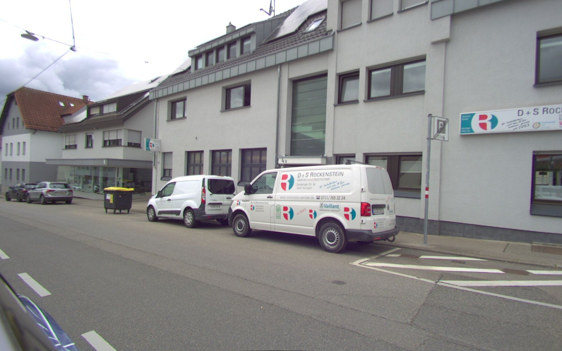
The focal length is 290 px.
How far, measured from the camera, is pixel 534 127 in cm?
735

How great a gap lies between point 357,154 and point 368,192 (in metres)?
4.63

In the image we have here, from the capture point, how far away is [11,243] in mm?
7361

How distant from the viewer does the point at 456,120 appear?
846 cm

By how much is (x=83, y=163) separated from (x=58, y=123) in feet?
58.3

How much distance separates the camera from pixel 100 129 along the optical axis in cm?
2647

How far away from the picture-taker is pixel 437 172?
8754 mm

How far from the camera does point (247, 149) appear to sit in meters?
14.1

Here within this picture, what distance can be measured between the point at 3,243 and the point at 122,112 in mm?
20821

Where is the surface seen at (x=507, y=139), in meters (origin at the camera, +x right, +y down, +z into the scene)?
(6.15, -0.89, 7.80)

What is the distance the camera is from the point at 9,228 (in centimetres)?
1002

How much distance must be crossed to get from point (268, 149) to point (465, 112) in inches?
298

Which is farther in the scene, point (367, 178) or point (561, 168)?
point (561, 168)

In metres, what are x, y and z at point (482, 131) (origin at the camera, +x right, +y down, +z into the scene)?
(5.66, -1.15, 8.02)

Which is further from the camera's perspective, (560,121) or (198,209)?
(198,209)

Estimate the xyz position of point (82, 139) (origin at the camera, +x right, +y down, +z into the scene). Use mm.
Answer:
(-18915, -3274, 28495)

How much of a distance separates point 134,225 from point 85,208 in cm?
1134

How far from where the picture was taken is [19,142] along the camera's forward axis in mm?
36241

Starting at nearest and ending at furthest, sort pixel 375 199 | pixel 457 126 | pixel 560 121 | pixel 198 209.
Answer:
pixel 375 199
pixel 560 121
pixel 457 126
pixel 198 209

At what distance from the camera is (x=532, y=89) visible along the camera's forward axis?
749 centimetres

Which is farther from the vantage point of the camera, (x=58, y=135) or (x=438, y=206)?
(x=58, y=135)

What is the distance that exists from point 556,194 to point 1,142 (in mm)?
55096

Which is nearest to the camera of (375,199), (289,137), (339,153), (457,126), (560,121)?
(375,199)
